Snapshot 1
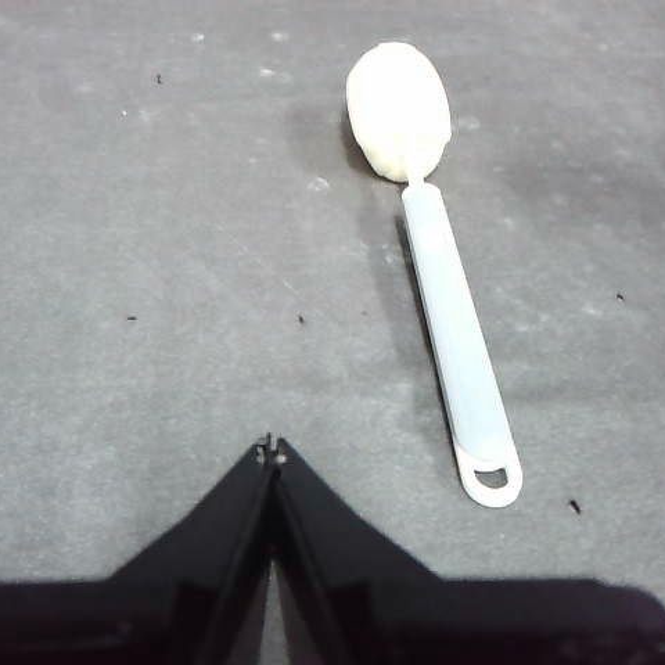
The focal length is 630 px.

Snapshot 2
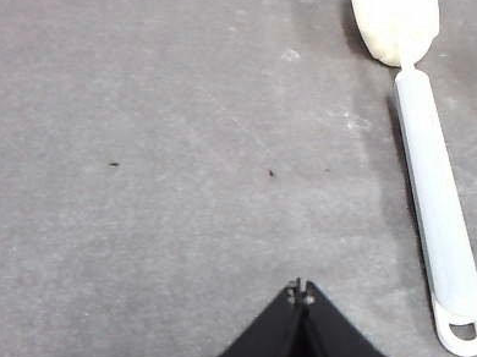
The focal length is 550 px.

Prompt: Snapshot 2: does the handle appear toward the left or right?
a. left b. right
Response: b.

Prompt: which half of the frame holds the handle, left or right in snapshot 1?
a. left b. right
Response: b.

